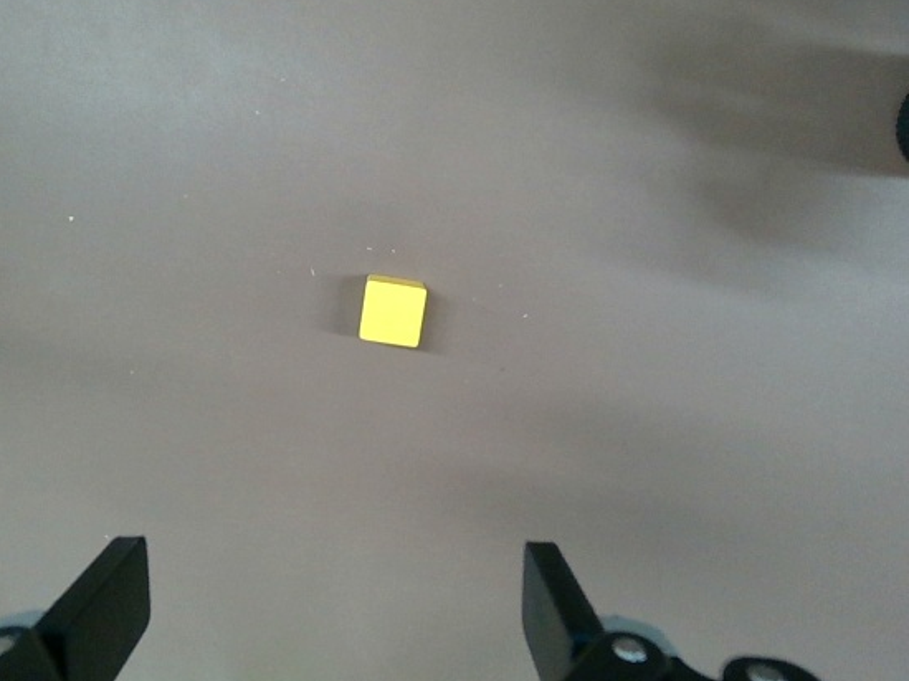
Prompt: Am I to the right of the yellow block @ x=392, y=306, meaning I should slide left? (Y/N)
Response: N

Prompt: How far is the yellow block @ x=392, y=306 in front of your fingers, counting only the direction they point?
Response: approximately 362 millimetres

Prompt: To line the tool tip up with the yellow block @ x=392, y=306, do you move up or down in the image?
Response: up

